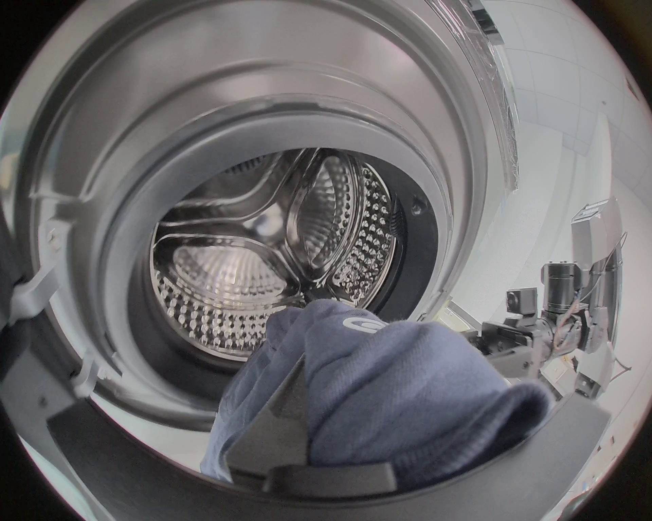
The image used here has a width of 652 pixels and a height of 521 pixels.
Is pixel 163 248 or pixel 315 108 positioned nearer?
pixel 315 108

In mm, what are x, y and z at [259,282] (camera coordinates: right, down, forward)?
(-168, 60, 427)

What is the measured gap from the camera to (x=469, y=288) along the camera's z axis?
1782 millimetres

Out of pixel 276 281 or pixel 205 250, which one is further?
pixel 276 281

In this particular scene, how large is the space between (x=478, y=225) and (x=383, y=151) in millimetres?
202

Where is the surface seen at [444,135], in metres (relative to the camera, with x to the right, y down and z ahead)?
(0.086, -0.091, 0.097)

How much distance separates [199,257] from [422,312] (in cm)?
43.5

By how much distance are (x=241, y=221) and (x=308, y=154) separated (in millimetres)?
193

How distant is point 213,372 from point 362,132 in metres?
0.275

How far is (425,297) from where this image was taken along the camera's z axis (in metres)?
0.207

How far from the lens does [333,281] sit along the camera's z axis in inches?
19.44

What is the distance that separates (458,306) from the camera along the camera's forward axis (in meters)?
1.865

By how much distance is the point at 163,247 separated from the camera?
282 mm

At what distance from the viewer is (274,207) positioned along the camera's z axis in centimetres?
34.1

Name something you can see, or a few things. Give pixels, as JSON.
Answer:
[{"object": "washing machine", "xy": [272, 81]}, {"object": "navy garment", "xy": [420, 393]}]

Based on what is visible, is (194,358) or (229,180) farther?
(229,180)

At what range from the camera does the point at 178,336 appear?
0.150m

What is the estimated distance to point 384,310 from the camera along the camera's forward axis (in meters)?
0.256
